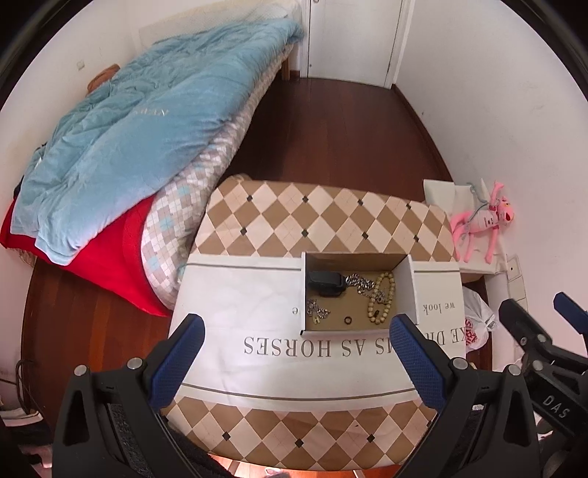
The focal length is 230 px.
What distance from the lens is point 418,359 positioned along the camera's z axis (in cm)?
7.7

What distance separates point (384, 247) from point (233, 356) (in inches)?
13.64

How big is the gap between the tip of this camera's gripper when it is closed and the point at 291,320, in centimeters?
25.0

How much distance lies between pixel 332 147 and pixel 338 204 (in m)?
0.920

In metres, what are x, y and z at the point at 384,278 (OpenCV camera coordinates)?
(0.166, 0.053, 0.398)

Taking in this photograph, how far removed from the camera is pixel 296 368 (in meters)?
0.329

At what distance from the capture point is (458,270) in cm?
40.6

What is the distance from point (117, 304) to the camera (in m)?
0.780

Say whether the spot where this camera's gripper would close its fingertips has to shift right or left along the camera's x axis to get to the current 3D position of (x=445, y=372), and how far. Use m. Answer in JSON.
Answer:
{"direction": "right", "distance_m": 0.056}

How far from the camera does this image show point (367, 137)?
130.0cm

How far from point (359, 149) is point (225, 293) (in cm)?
120.7

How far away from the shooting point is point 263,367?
0.329m

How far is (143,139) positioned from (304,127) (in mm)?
1184

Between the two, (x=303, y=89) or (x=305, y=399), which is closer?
(x=305, y=399)

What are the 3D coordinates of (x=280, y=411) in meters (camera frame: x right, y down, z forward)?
(-0.024, 0.260, 0.294)

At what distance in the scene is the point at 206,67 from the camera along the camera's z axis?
519mm

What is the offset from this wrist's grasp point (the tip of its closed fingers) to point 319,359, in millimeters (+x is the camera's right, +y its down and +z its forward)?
(38, 143, 206)

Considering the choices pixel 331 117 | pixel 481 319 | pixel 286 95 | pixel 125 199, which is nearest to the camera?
pixel 125 199

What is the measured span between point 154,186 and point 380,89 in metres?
2.315

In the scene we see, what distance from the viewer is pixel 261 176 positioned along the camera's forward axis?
1.118 m

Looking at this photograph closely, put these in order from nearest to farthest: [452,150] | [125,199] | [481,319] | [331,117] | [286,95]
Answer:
[125,199], [481,319], [452,150], [331,117], [286,95]

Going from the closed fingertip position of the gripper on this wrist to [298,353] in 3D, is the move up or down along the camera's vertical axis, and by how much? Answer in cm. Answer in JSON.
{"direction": "down", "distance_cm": 13.3}

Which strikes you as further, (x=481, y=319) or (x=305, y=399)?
(x=481, y=319)

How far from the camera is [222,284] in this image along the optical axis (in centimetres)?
39.1

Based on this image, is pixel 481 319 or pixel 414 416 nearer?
pixel 414 416

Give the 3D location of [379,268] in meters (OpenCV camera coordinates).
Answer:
(0.153, 0.034, 0.391)

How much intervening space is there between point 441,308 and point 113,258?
2.351 feet
